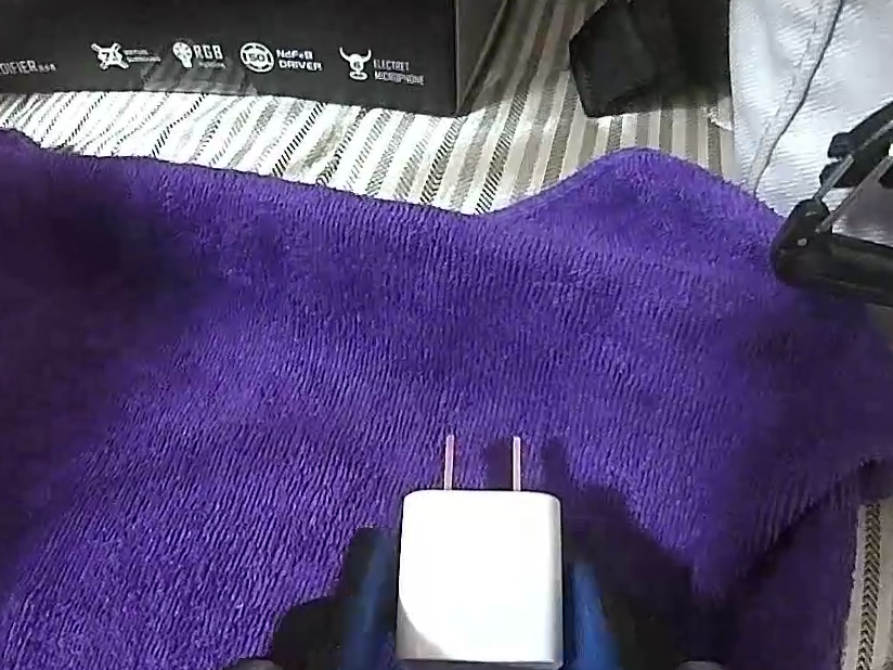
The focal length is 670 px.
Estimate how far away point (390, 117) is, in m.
0.20
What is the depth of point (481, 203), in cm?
18.1
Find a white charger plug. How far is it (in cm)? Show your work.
Pixel: (478, 555)
Edge pixels: (400, 554), (560, 554)
Span in the image = 560 − 400 = 160 px
True span ≈ 2.6 cm
Distance from the camera = focal length × true span / span in the image = 670 × 2.6 / 160 = 10.9 cm
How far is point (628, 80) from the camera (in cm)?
19.1
